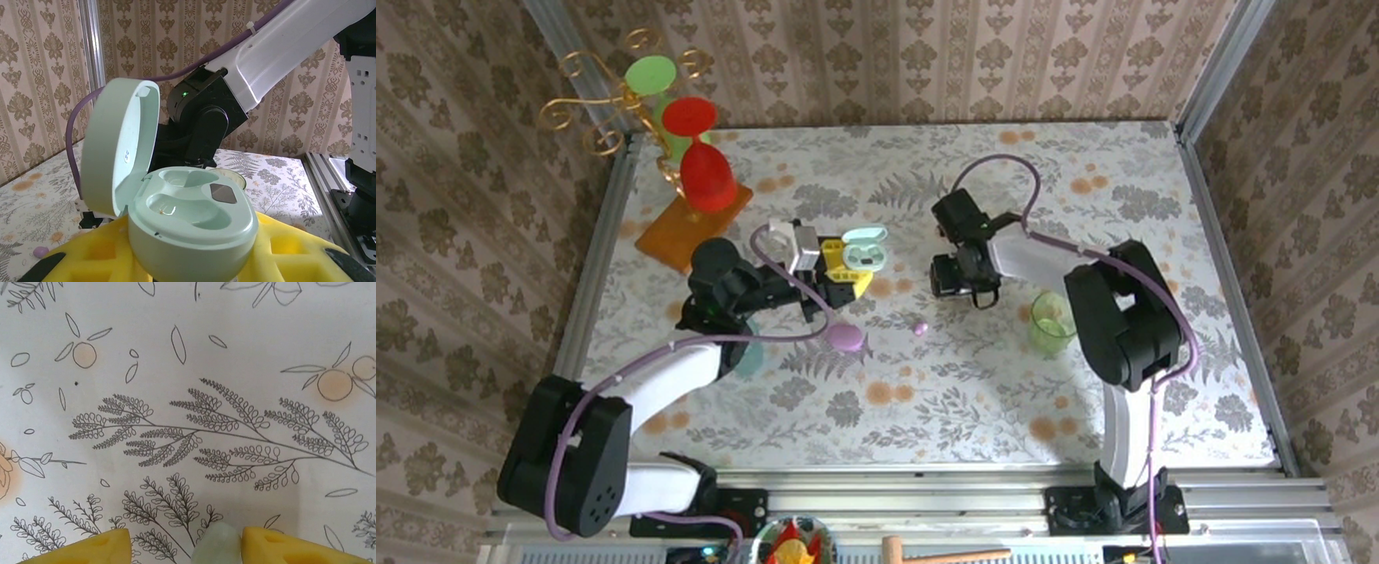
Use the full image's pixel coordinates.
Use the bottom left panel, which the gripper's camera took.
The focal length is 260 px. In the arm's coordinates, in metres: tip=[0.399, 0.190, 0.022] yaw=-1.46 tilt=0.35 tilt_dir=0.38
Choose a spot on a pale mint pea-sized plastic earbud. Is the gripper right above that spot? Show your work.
Pale mint pea-sized plastic earbud: at (216, 558)
Where the gripper would land: (188, 531)
Error right in the image ≈ 0.011 m
Error up in the image ≈ -0.007 m
Image right, in the arm's axes = (cos(yaw), sin(yaw)) = (cos(-1.46), sin(-1.46)) = (0.111, -0.994)
Image up, in the arm's axes = (-sin(yaw), cos(yaw)) = (0.994, 0.111)
Move = error right × image right + error up × image up = 0.011 × (0.111, -0.994) + (-0.007) × (0.994, 0.111) = (-0.006, -0.012) m
New position = tip + move = (0.399, 0.190) + (-0.006, -0.012) = (0.393, 0.178) m
Distance to move = √((-0.006)² + (-0.012)²) = 0.013 m
Lined up (within 0.02 m)? 0.013 < 0.02, so yes
